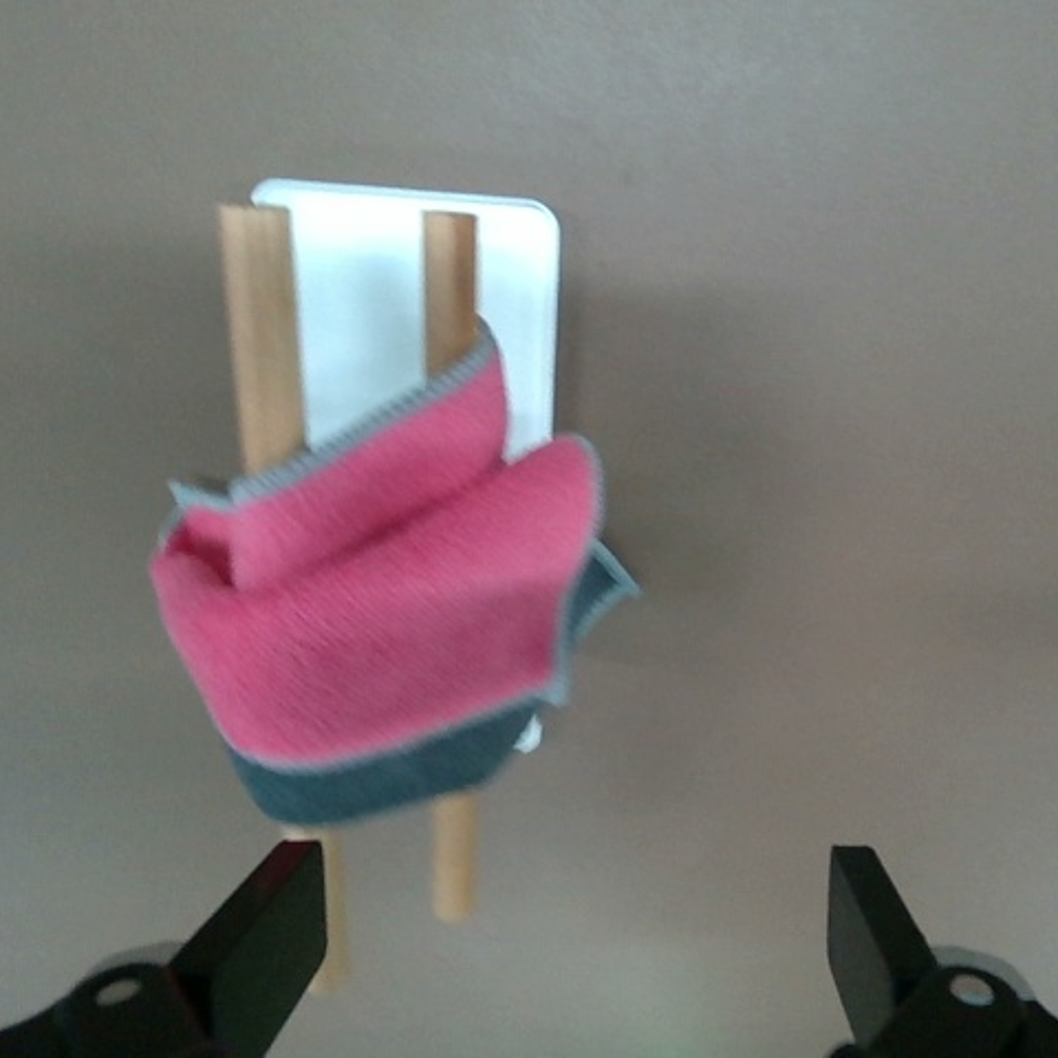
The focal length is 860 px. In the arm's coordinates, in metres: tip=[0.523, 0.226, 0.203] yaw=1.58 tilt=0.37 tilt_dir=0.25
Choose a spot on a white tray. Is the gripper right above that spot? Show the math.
White tray: pixel (355, 236)
Where the gripper would land: (567, 591)
Offset right in the image ≈ -0.067 m
Offset up in the image ≈ 0.096 m
Image right, in the arm's axes = (cos(yaw), sin(yaw)) = (cos(1.58), sin(1.58)) = (-0.009, 1.000)
Image up, in the arm's axes = (-sin(yaw), cos(yaw)) = (-1.000, -0.009)
Move = offset right × image right + offset up × image up = -0.067 × (-0.009, 1.000) + 0.096 × (-1.000, -0.009) = (-0.095, -0.068) m
New position = tip + move = (0.523, 0.226) + (-0.095, -0.068) = (0.428, 0.158) m
Length of the move = √((-0.095)² + (-0.068)²) = 0.117 m
Lined up (within 0.02 m)? 0.117 ≥ 0.02, so no
